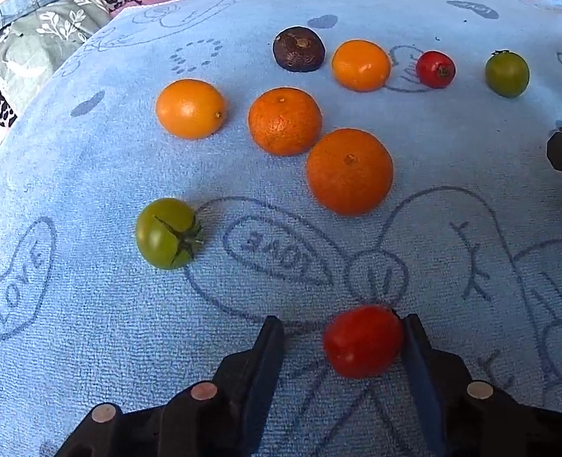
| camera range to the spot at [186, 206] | 14 cm |
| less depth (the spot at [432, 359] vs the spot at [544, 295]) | the spot at [432, 359] |
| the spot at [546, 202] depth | 15 cm |
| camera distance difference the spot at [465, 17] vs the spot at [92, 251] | 14 cm |
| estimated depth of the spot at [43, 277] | 16 cm |
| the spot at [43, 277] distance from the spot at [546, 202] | 28 cm |
